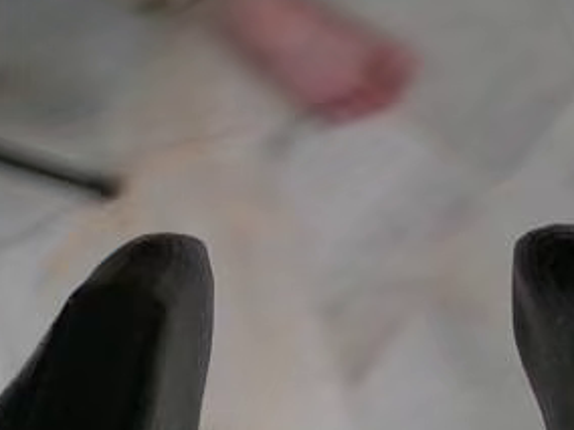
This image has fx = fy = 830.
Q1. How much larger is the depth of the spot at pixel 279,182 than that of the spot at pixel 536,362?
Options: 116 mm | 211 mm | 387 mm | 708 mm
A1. 708 mm

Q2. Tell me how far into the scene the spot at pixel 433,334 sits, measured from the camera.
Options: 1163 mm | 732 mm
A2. 732 mm

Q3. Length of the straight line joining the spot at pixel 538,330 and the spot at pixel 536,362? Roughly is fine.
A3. 5 mm

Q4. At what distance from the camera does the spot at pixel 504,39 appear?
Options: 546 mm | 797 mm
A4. 797 mm

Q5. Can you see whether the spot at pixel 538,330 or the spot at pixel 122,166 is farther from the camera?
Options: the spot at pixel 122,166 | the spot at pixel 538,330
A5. the spot at pixel 122,166

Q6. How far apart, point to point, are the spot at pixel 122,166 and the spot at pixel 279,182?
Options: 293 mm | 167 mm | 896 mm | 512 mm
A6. 167 mm

